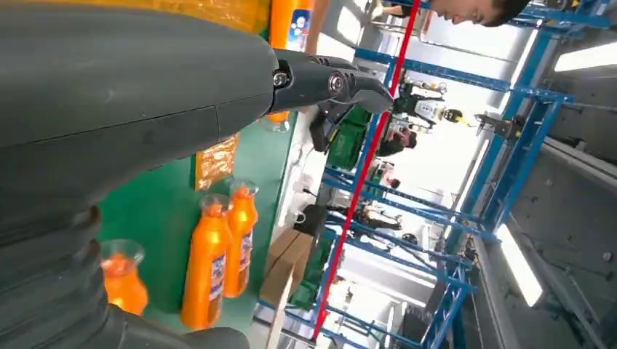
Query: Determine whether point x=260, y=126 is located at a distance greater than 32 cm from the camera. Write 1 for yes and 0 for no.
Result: 1
